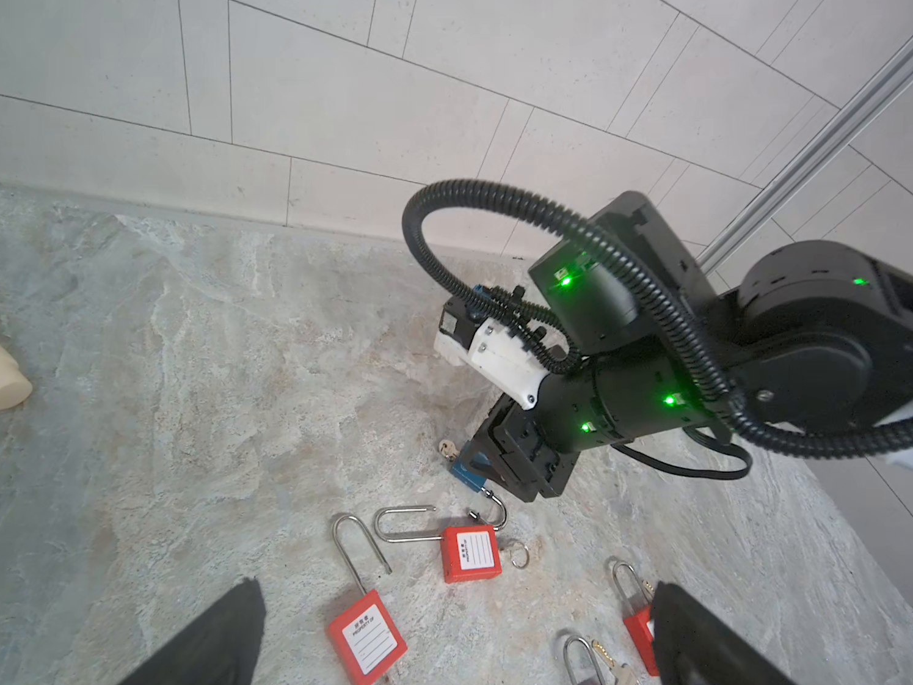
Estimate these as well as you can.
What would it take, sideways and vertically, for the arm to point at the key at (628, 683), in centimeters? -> 15.3 to the right and 29.7 down
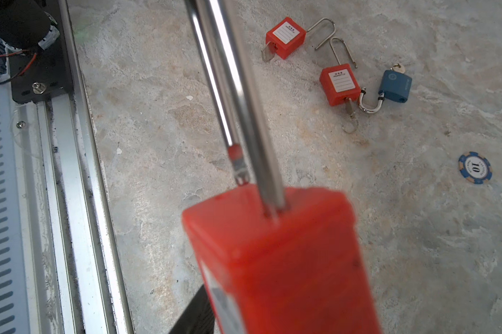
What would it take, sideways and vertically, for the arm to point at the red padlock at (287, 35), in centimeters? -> 4.4 to the right and 8.1 up
